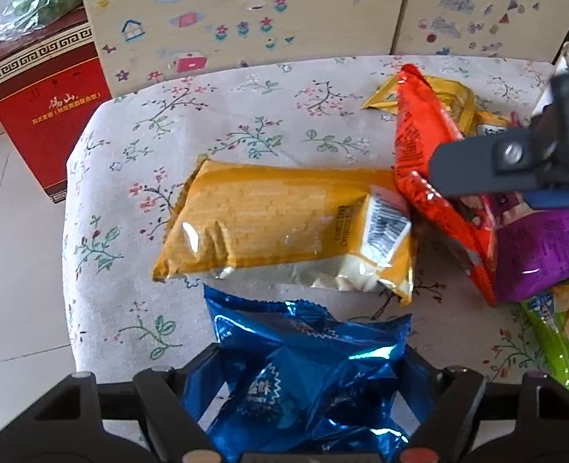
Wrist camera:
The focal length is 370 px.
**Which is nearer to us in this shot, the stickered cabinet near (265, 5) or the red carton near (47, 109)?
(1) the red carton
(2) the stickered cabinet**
2

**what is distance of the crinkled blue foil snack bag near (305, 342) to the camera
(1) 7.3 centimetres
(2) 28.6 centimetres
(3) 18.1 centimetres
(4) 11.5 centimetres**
4

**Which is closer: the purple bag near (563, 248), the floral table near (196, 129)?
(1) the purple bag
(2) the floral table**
1

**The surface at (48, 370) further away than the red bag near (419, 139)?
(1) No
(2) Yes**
2

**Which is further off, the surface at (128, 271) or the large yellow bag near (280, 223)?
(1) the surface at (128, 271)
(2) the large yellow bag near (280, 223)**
1

